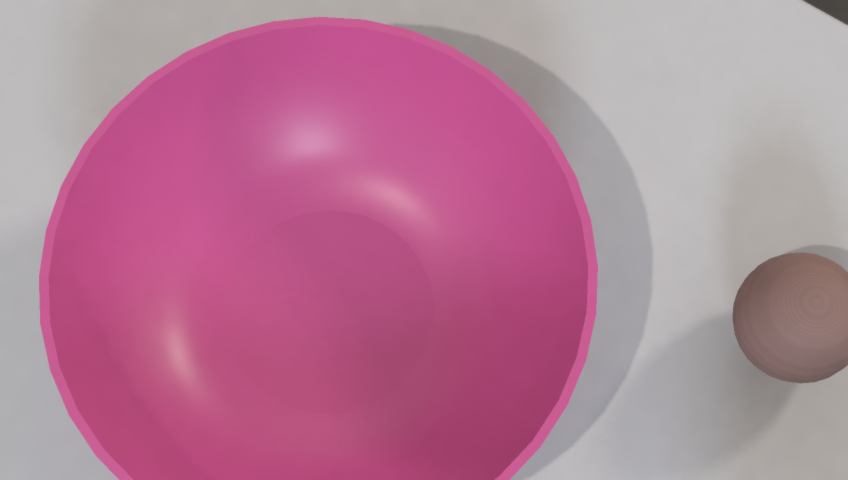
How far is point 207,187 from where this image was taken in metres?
0.474

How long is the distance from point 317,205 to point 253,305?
42 mm

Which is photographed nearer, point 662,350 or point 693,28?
point 662,350

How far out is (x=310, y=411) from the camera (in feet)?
1.519

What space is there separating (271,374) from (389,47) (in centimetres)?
11.6

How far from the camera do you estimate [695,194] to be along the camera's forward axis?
19.26 inches

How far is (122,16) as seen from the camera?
20.04 inches

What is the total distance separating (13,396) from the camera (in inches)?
18.45

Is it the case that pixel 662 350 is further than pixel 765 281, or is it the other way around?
pixel 662 350

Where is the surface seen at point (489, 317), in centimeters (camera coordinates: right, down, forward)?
(2.2, 2.6, 46.4)

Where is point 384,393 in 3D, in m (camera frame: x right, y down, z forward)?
(-0.013, 0.051, 0.465)

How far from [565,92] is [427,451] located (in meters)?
0.142

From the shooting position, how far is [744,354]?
473mm

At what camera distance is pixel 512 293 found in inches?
18.11

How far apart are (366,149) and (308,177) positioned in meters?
0.023

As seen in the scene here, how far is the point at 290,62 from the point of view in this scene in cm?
46.1

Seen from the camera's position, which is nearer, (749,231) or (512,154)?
(512,154)

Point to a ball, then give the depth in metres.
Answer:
(794,317), 0.434 metres
